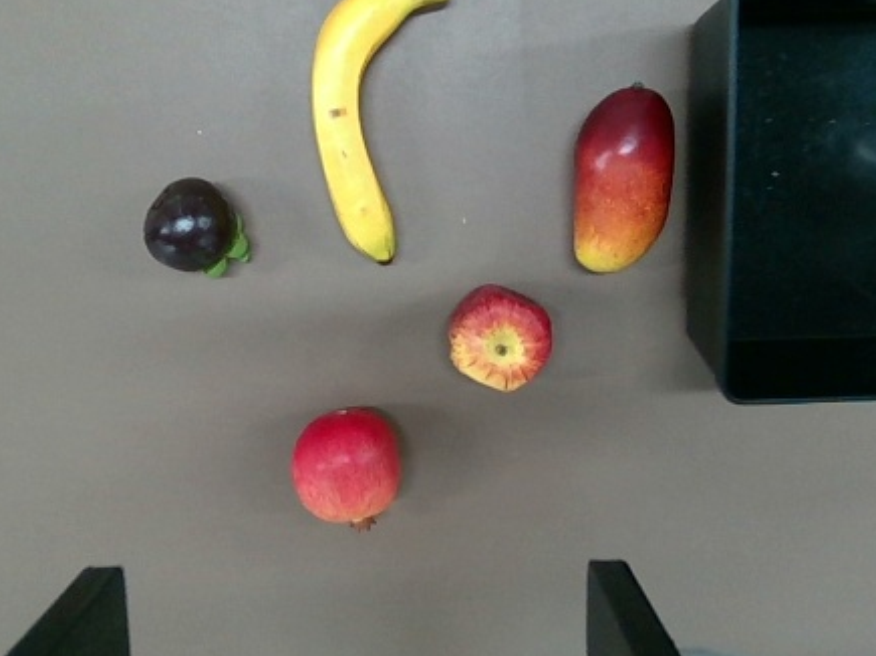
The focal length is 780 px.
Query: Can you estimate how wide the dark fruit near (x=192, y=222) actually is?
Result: Approx. 5.9 centimetres.
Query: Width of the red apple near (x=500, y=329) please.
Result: Approx. 6.8 centimetres.
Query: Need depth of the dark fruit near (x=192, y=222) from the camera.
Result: Approx. 50.5 centimetres.
